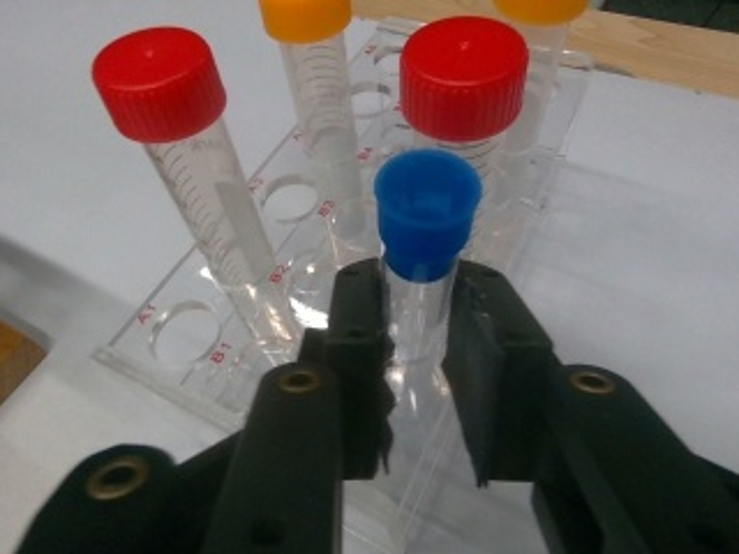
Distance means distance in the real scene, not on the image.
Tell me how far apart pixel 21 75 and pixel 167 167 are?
1.041 ft

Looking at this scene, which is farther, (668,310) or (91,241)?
(91,241)

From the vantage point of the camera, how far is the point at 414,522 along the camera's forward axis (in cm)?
15.6

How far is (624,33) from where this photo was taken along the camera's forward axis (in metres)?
0.328

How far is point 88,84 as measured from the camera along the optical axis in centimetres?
31.3

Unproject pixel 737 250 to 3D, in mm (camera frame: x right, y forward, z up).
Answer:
(150, 204, 11)

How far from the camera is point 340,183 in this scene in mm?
141

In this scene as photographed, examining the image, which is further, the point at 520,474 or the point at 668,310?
the point at 668,310

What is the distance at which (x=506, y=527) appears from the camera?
154 millimetres

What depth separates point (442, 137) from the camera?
7.4 centimetres

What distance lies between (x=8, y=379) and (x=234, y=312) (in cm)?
12.6

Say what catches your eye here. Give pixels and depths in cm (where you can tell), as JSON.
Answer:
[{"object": "blue-capped tube", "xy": [426, 245], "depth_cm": 6.8}, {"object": "clear rack", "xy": [227, 347]}]

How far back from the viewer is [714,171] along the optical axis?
0.229 m

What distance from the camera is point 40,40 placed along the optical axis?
13.75 inches

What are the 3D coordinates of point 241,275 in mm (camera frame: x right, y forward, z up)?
(-32, 126, 0)

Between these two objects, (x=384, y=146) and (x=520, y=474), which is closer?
(x=520, y=474)

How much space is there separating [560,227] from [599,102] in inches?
3.60

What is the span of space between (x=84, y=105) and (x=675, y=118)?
331 mm
